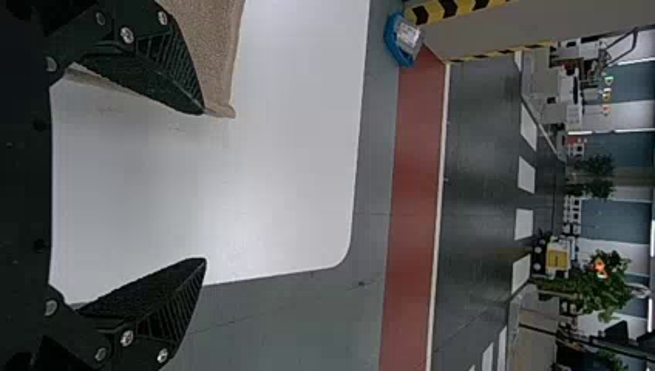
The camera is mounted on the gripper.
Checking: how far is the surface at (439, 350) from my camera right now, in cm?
Around 314.7 centimeters.

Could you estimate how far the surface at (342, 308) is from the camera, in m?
Around 1.873 meters.

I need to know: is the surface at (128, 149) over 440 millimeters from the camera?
no

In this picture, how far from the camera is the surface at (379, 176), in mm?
Roughly 2138 millimeters.

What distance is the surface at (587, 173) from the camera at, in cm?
Close to 1198.0 centimeters.

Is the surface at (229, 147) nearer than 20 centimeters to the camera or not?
no

